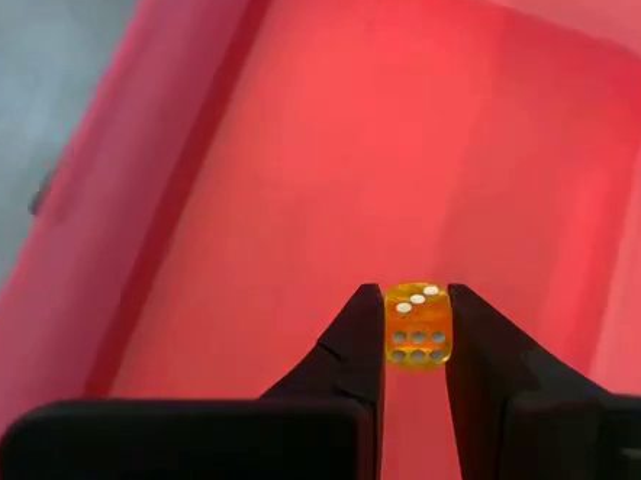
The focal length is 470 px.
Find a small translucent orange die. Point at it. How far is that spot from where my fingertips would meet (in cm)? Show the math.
Where the fingertips would meet: at (400, 307), depth ≈ 11.0 cm
Small translucent orange die: at (416, 324), depth ≈ 10.0 cm
Ahead = object depth − fingertip depth = 10.0 − 11.0 = -1.0 cm
Right of the fingertips ≈ 0.3 cm
Down from the fingertips ≈ 0.2 cm
Distance = √(ahead² + right² + down²) = √((-1.0)² + 0.3² + 0.2²) = 1.1 cm
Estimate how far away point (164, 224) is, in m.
0.186
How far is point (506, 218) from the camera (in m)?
0.195
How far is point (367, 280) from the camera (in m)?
0.187
